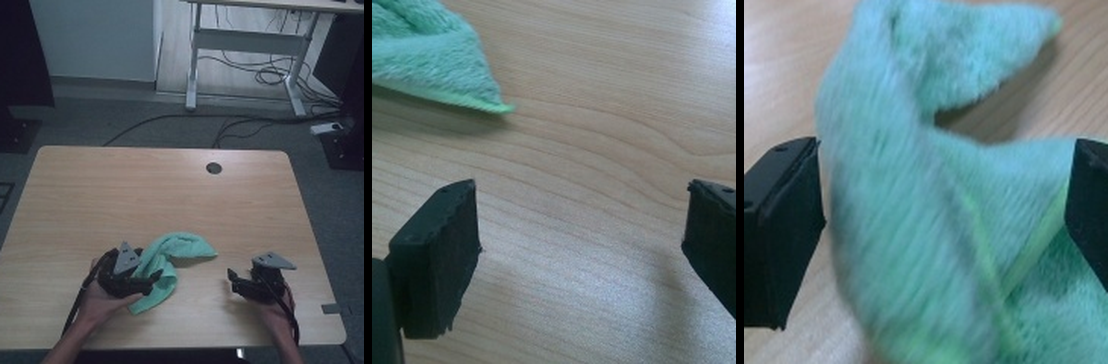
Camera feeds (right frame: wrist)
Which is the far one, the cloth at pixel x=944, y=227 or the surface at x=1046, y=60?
surface at x=1046, y=60
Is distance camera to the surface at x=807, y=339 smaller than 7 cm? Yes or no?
No.
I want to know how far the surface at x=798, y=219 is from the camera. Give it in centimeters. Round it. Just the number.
9
